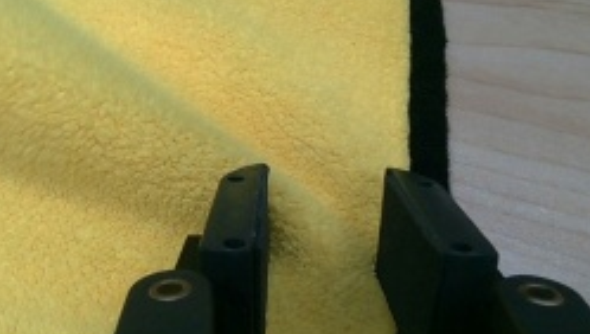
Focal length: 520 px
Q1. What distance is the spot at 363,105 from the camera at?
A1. About 11.5cm.

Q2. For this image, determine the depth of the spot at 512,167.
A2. Roughly 12.7cm.

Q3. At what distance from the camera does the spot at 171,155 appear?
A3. The depth is 10.3cm.

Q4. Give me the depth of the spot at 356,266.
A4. That's 9.7cm.

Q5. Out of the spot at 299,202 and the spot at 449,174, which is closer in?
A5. That's the spot at 299,202.

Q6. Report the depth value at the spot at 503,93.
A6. Roughly 13.8cm.

